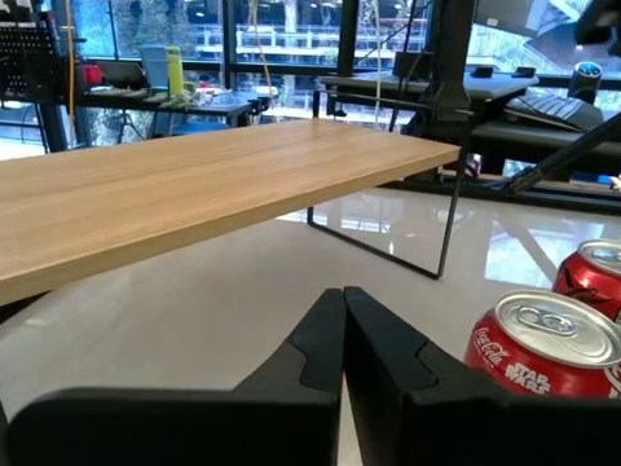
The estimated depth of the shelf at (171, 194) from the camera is 0.255 m.
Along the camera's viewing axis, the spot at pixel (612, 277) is 0.247 m out.
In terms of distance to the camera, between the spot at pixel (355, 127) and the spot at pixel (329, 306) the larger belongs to the spot at pixel (355, 127).
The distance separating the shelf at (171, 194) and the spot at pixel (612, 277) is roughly 0.265 m.
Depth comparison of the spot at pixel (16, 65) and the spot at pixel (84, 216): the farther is the spot at pixel (16, 65).
